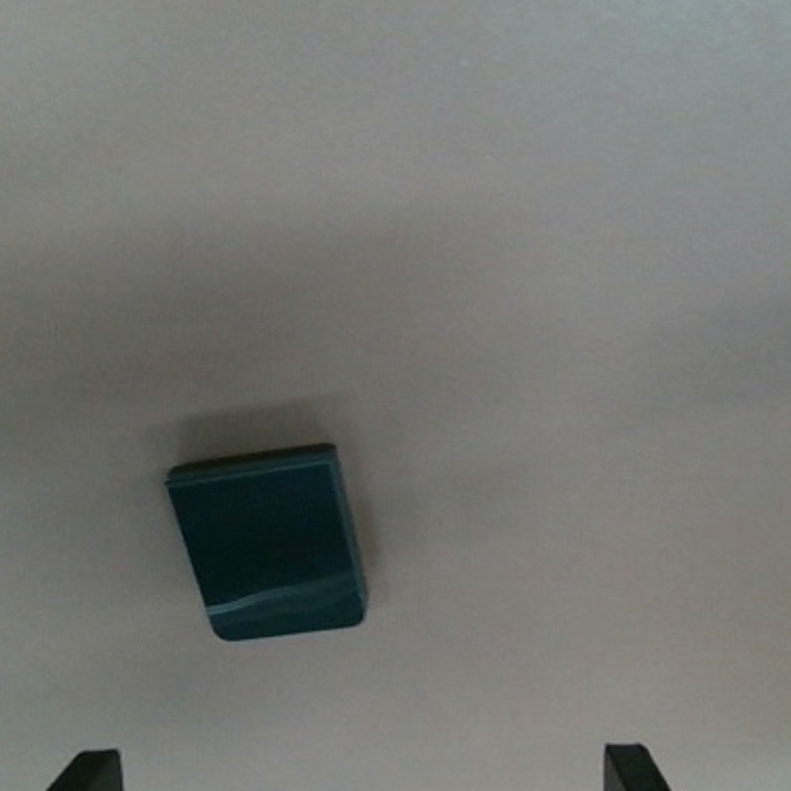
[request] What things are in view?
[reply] A dark teal block-like object on a plain grey surface, and two dark gripper finger tips at the bottom edge.
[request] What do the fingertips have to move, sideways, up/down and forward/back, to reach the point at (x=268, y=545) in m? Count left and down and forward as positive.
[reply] (0.05, -0.01, 0.18)
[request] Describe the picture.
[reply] A glossy, dark teal, roughly square block lies left of centre on a plain greyish surface, with the tips of two dark gripper fingers showing at the bottom.
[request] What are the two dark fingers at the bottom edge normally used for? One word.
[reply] Gripping
